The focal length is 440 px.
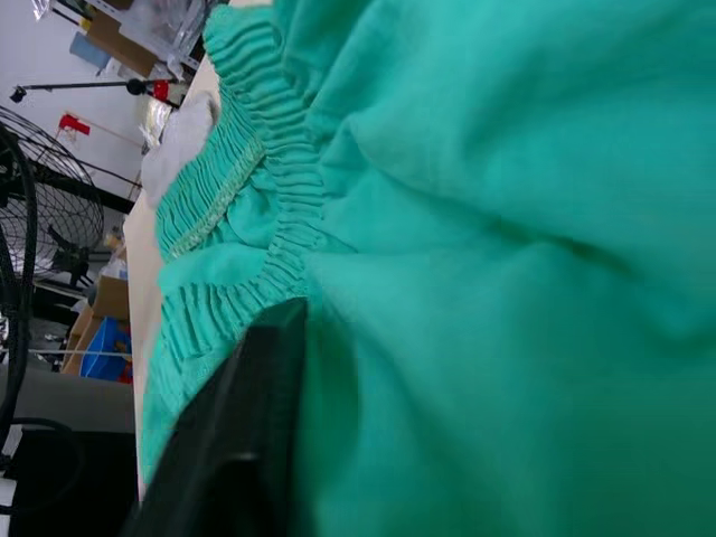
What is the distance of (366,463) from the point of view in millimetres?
69

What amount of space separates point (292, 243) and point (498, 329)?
0.226ft

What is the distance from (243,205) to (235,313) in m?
0.04

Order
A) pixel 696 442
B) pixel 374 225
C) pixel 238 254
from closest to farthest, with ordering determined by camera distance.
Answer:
1. pixel 696 442
2. pixel 374 225
3. pixel 238 254

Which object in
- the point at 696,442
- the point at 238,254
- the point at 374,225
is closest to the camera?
the point at 696,442

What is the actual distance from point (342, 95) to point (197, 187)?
3.14 inches

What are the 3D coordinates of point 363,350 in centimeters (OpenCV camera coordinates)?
(0.1, 1.6, 7.9)

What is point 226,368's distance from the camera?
7.2cm

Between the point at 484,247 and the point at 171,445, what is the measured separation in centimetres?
5.8

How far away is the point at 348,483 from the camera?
67 millimetres

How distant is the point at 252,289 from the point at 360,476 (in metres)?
0.07

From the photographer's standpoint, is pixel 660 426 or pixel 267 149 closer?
pixel 660 426

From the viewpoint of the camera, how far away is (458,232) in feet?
0.25

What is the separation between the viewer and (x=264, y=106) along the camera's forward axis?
0.393 feet

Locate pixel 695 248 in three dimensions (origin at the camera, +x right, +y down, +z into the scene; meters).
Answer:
(0.050, -0.002, 0.063)

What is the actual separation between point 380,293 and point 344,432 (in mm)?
25

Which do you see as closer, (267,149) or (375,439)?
(375,439)

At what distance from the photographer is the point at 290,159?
0.12 m

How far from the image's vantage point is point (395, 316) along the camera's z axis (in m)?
0.07

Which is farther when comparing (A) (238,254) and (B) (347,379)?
(A) (238,254)

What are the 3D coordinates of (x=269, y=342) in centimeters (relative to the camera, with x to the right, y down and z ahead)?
(-1.5, 1.3, 7.4)

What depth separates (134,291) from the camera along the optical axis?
13.49 inches

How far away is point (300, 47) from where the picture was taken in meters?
0.10
